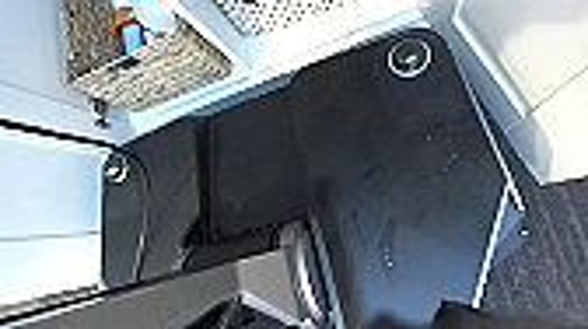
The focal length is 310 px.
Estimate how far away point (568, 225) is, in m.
0.553
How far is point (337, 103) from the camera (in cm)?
44.6
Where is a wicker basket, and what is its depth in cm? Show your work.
Position in the image: (180, 64)
Endpoints: (68, 40), (209, 81)
Size in pixels = √((209 - 68)² + (81 - 40)²) = 147 px
Actual size ≈ 33.1 cm
Depth = focal length · actual size / size in pixels = 310 · 33.1 / 147 = 69.8 cm
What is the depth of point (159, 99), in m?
0.776
